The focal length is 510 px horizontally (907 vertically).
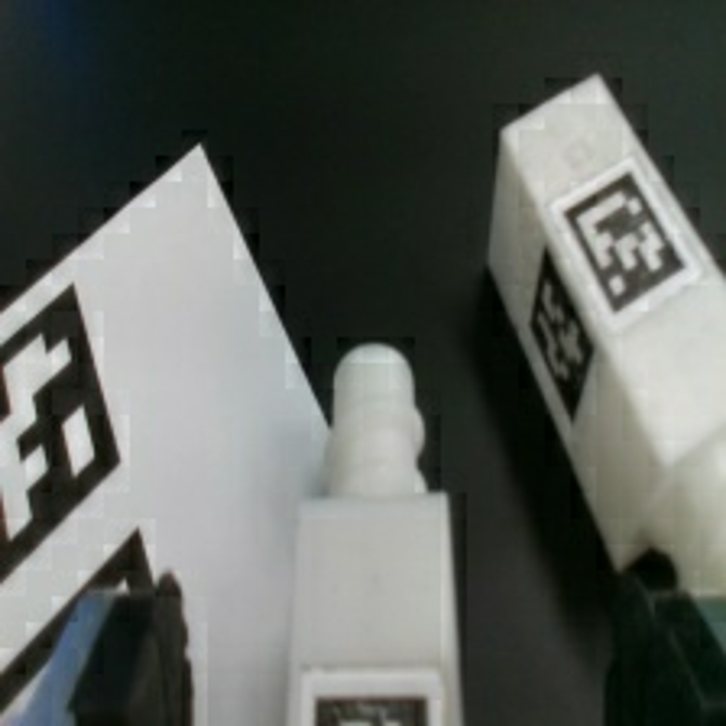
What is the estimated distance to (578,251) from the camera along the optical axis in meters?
0.122

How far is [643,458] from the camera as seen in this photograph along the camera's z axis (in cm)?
10.7

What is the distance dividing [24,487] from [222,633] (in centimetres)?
6.6

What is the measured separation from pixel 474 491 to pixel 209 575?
0.229 feet

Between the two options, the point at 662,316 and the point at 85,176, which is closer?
the point at 662,316

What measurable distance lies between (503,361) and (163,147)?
0.131m

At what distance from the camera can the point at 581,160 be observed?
0.131m

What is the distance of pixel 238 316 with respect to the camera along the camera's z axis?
0.160 meters

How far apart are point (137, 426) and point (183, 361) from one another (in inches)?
0.65

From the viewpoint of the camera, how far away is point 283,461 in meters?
0.141

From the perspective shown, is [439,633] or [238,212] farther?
[238,212]

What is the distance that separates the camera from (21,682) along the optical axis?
0.411ft

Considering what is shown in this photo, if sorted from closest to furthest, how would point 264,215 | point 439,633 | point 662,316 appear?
point 439,633, point 662,316, point 264,215

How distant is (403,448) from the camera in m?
0.114

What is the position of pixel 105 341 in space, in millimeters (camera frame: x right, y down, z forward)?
(-82, -3, 160)

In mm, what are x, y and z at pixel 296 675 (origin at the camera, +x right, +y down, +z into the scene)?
(-13, 32, 92)

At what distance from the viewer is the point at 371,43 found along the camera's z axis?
204 millimetres

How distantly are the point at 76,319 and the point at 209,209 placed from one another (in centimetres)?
4.6

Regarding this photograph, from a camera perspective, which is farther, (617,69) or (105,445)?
(617,69)

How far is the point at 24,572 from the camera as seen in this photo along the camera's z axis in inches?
5.33

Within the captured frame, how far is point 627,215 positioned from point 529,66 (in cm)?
8.0

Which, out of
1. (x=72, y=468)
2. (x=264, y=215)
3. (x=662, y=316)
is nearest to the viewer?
(x=662, y=316)

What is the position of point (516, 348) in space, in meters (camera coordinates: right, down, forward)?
(0.043, -0.001, 0.148)
